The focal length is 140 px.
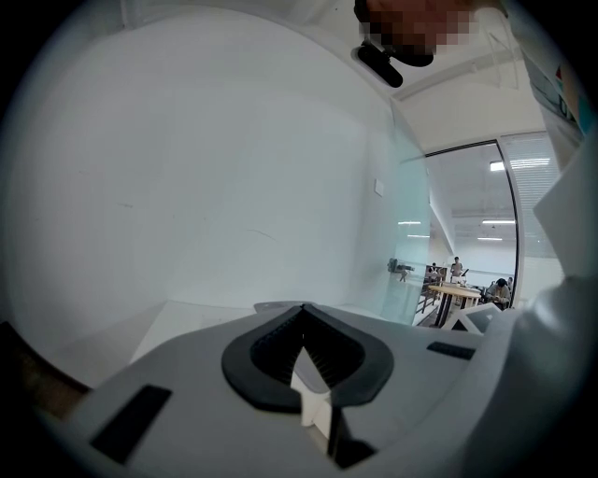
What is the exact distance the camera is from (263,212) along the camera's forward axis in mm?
446

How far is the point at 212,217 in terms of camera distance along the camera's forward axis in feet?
1.224

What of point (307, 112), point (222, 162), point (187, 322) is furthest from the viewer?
point (307, 112)

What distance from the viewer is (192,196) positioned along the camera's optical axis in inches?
13.45

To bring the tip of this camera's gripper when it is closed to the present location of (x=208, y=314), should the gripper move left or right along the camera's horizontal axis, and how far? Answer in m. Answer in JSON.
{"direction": "left", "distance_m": 0.265}

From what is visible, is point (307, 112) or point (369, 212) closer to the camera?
point (307, 112)

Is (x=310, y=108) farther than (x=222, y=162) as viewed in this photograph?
Yes

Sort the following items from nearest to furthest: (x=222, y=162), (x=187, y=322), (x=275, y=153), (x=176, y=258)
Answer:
(x=187, y=322) → (x=176, y=258) → (x=222, y=162) → (x=275, y=153)

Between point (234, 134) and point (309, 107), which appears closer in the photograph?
point (234, 134)

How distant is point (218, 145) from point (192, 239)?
30.5 centimetres

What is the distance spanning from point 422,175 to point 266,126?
1.454 m

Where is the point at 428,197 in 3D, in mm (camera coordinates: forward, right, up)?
(1118, 1309, 416)

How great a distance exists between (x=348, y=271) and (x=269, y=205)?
0.470m

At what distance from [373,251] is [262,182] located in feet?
2.195

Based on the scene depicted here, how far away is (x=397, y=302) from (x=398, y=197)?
73.3 centimetres

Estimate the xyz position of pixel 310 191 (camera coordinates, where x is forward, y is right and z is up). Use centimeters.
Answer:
(53.2, 4.1, 18.0)

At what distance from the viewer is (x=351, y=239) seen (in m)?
0.650

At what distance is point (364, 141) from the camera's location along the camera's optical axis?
0.706 metres

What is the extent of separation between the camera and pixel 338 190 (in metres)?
0.602

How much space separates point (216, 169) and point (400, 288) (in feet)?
3.829

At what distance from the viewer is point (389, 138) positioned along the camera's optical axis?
2.850ft

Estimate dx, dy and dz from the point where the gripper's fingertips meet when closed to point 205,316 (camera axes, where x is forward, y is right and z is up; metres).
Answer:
(0.205, -0.268, -0.161)

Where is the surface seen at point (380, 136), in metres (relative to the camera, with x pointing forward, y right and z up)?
(0.804, 0.579, 0.730)

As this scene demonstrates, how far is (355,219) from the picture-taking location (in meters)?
0.660

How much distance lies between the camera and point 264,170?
443mm

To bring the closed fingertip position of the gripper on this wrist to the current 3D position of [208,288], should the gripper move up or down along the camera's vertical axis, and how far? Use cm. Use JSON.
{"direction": "down", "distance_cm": 9.8}

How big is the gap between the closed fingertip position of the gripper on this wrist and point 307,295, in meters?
0.462
